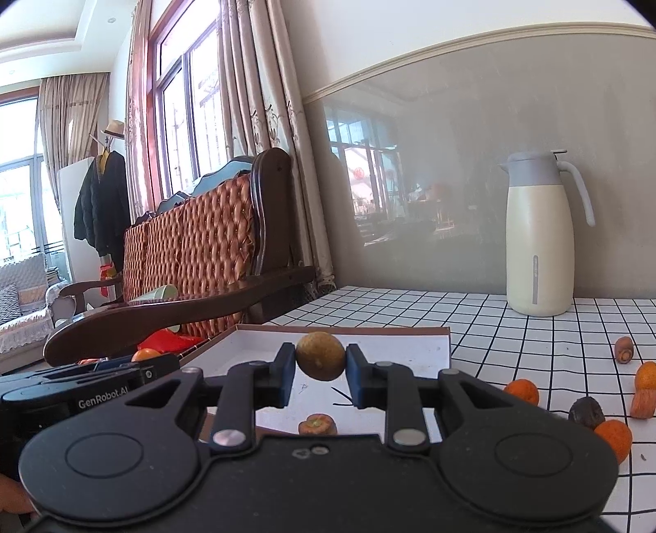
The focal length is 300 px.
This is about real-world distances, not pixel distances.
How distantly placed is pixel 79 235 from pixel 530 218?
107.10 inches

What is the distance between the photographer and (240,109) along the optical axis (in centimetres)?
86.0

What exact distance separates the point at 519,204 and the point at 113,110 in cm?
376.1

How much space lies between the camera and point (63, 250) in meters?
2.281

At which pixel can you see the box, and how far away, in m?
(402, 353), 0.384 m

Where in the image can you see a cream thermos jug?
[540,242]

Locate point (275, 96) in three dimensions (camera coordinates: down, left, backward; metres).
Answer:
(-0.530, 0.132, -0.774)

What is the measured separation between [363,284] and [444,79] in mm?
564

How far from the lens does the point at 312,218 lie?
0.828 meters

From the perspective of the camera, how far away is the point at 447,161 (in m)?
0.592

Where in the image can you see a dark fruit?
(586, 412)

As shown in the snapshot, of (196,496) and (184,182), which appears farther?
(184,182)

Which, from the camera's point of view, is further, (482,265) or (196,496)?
(482,265)

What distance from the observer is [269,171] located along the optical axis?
2.519 feet

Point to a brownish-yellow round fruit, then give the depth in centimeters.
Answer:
(320, 356), 12.5 centimeters

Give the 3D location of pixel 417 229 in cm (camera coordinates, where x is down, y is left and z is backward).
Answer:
(-11.5, -22.5, -68.6)

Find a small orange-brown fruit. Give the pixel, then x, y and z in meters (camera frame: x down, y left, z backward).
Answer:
(317, 424), at (0.132, 0.003, -0.256)

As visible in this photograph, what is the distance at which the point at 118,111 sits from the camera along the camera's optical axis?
90.29 inches

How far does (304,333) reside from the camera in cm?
44.1

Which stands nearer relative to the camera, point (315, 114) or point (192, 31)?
point (315, 114)

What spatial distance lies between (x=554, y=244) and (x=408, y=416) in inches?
18.77

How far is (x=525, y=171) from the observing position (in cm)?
38.7
